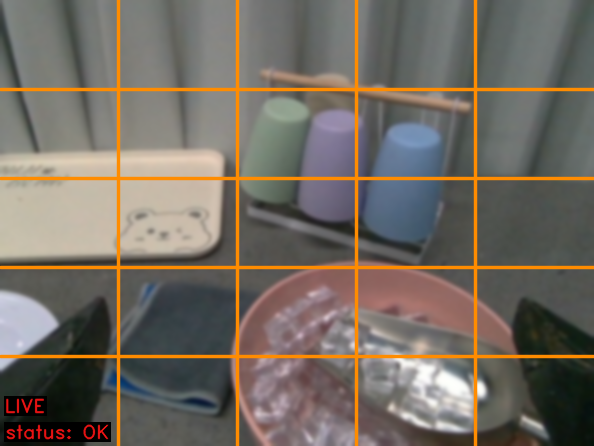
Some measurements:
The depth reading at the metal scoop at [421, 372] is 35 cm.
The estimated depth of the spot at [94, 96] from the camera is 72 cm.
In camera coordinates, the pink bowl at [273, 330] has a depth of 38 cm.
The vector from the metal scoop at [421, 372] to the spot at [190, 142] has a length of 56 cm.
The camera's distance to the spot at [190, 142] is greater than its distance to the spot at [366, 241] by 19 cm.
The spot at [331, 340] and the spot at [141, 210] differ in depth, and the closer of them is the spot at [331, 340].
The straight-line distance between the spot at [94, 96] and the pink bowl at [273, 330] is 52 cm.
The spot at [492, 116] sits 76 cm from the camera.
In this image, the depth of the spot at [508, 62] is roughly 72 cm.
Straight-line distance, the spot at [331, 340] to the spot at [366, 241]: 24 cm.
